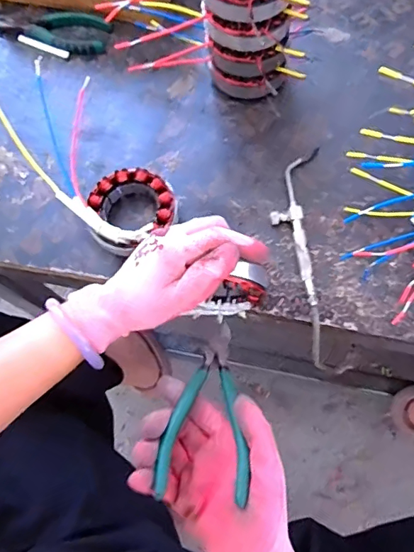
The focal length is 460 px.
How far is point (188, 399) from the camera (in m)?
0.343
